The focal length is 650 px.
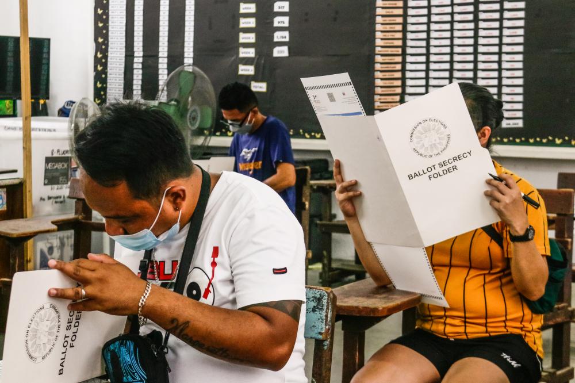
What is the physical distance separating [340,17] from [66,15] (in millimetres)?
2736

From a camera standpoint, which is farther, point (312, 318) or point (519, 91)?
point (519, 91)

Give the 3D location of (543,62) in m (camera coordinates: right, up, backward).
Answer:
(1.71, 0.86, -4.35)

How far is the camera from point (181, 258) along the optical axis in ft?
4.07

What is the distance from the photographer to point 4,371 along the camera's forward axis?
1.04 meters

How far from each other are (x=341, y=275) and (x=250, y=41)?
81.0 inches

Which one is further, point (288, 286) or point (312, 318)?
point (312, 318)

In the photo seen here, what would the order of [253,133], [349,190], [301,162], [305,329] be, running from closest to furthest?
[305,329], [349,190], [253,133], [301,162]

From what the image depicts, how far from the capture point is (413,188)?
4.95 ft

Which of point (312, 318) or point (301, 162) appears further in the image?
point (301, 162)

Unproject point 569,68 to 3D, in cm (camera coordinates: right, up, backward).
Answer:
(186, 81, -428)

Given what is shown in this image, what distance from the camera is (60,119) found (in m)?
4.73

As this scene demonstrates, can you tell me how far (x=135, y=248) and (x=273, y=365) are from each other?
37 centimetres

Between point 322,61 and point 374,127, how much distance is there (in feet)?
12.1

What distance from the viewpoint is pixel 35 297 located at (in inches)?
41.3

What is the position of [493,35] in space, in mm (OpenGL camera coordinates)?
(1419, 1078, -4477)

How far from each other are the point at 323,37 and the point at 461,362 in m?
3.75

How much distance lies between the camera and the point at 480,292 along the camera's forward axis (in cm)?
176

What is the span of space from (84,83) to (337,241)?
288cm

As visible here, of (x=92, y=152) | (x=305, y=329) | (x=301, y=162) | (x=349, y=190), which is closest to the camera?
(x=92, y=152)

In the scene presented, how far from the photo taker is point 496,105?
184 cm

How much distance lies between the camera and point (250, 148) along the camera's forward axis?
3.95 meters

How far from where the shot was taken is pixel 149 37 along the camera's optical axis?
5.75m
